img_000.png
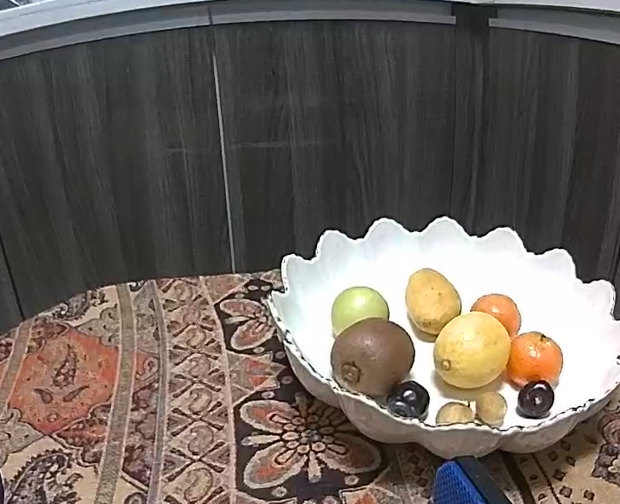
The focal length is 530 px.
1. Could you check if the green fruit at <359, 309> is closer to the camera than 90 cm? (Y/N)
Y
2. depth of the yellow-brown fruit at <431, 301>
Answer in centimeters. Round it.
43
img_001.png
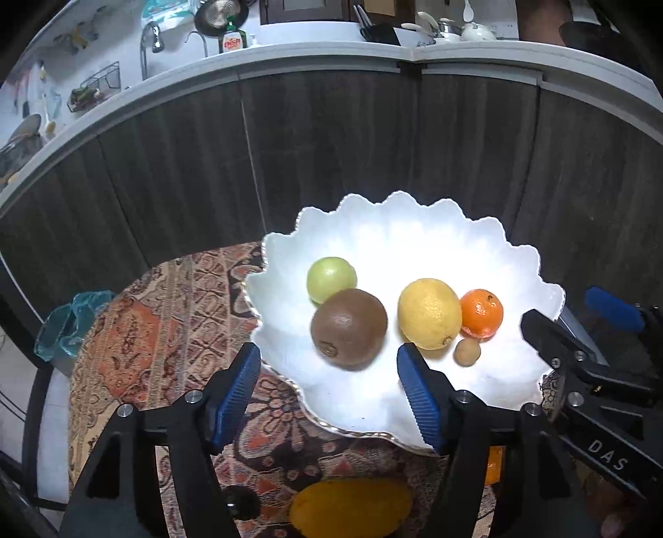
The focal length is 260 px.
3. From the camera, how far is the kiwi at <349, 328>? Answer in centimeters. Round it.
18
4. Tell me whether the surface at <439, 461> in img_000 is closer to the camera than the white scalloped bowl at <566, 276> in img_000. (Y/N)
Y
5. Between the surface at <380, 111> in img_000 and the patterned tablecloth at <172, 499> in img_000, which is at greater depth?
surface at <380, 111> in img_000
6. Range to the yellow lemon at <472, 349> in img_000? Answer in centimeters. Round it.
35
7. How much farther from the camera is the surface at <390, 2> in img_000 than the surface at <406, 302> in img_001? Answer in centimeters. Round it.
57
